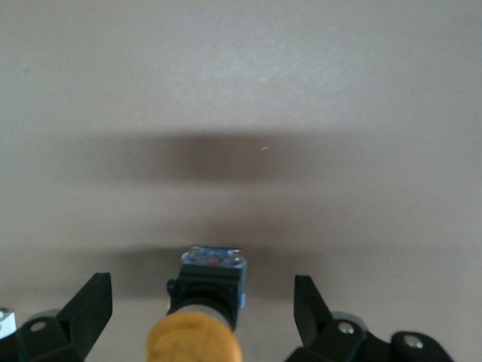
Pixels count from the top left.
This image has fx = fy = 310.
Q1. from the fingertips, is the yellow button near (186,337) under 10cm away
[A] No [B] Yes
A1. B

